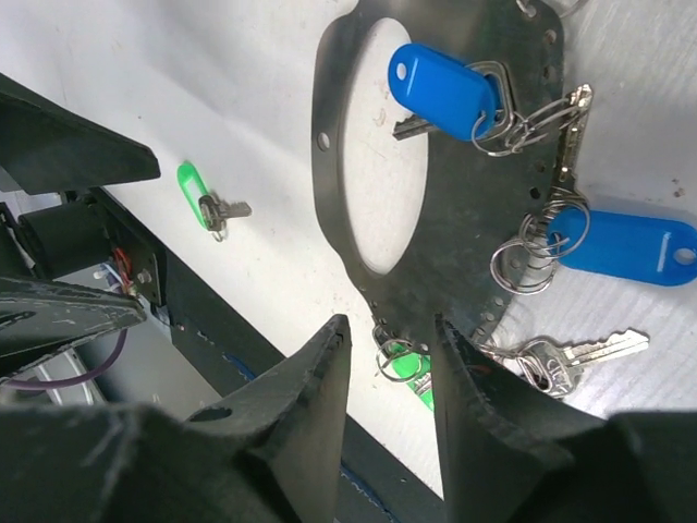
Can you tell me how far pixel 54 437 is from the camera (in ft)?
0.111

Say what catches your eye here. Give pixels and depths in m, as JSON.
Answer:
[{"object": "blue-tagged key", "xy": [443, 89], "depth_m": 0.162}]

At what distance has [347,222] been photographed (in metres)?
0.238

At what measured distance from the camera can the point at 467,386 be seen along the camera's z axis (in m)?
0.085

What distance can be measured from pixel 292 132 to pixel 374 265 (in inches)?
3.13

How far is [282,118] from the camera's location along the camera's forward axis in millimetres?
245

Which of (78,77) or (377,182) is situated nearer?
(377,182)

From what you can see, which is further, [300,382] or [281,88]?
[281,88]

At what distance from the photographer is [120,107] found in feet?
1.208

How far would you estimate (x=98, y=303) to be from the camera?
0.179m

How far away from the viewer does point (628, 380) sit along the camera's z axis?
16.2 centimetres

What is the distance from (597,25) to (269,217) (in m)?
0.199

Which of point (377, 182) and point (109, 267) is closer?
point (377, 182)

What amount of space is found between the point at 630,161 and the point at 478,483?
0.119m

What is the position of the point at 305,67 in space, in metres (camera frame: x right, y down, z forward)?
(-0.019, -0.090, 0.221)

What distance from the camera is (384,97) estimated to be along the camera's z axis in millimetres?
194

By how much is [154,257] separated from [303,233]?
8.09 inches

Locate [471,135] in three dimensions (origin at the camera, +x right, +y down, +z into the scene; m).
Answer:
(0.043, -0.044, 0.160)
